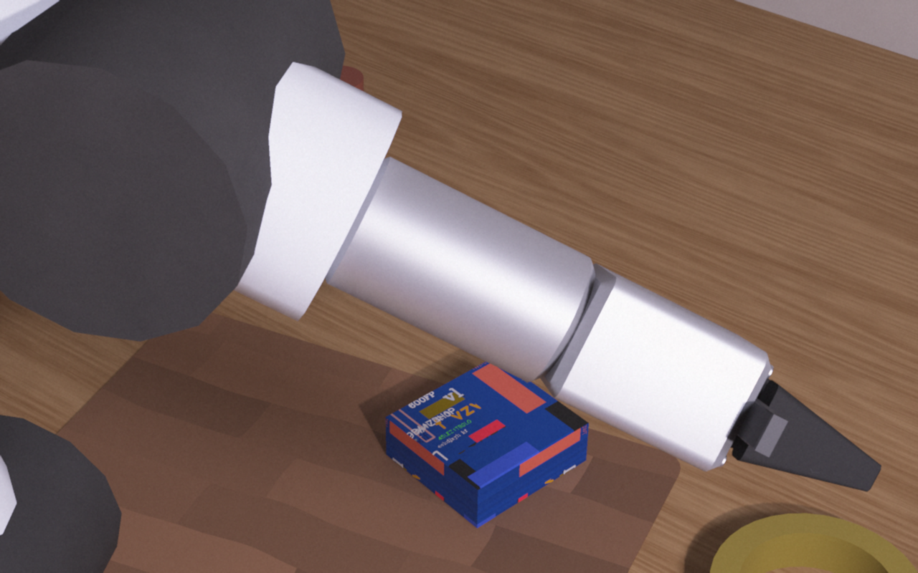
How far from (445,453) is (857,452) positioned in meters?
0.357

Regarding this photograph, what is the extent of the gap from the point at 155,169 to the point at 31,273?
63 mm

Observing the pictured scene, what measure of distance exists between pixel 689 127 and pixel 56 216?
2.506 ft

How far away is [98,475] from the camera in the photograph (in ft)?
2.374

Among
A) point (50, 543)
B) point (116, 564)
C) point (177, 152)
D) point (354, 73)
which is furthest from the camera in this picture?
point (354, 73)

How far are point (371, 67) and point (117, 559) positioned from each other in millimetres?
519

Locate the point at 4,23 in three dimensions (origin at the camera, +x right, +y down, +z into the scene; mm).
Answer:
(-134, -78, 500)

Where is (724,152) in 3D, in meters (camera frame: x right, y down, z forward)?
(0.184, -0.093, 1.176)

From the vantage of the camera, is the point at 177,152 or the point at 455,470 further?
the point at 455,470

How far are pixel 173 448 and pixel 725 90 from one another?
0.528 meters

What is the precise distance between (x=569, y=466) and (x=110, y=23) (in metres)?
0.486

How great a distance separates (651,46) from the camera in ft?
4.252

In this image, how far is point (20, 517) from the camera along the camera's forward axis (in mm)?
681

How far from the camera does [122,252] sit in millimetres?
501

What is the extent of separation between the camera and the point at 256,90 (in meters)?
0.501

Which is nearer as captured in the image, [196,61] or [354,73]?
[196,61]

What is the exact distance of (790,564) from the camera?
0.860 meters

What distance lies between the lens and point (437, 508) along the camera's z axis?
0.890 m

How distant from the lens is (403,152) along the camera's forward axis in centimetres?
117.1

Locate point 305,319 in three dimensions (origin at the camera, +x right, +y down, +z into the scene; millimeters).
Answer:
(-93, 20, 1020)

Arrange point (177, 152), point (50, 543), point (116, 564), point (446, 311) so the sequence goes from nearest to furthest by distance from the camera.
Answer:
point (177, 152) → point (446, 311) → point (50, 543) → point (116, 564)

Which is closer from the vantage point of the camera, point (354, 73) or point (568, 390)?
point (568, 390)

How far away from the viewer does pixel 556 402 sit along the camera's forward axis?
91.5 centimetres
